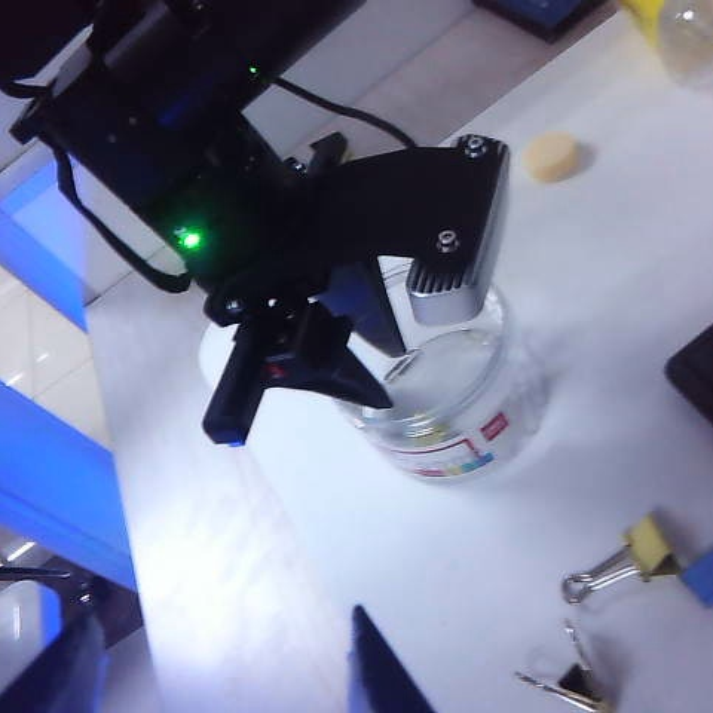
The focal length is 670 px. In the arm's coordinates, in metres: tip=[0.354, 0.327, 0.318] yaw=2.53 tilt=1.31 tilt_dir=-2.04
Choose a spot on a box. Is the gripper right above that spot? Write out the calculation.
Box: at (462, 403)
Going straight down, the gripper lands: below the image
Error right in the image ≈ 0.006 m
Error up in the image ≈ 0.151 m
Image right, in the arm's axes = (cos(yaw), sin(yaw)) = (cos(2.53), sin(2.53)) = (-0.819, 0.574)
Image up, in the arm's axes = (-sin(yaw), cos(yaw)) = (-0.574, -0.819)
Move = error right × image right + error up × image up = 0.006 × (-0.819, 0.574) + 0.151 × (-0.574, -0.819) = (-0.092, -0.120) m
New position = tip + move = (0.354, 0.327) + (-0.092, -0.120) = (0.262, 0.207) m
Length of the move = √((-0.092)² + (-0.120)²) = 0.151 m
Lined up (within 0.02 m)? 0.151 ≥ 0.02, so no
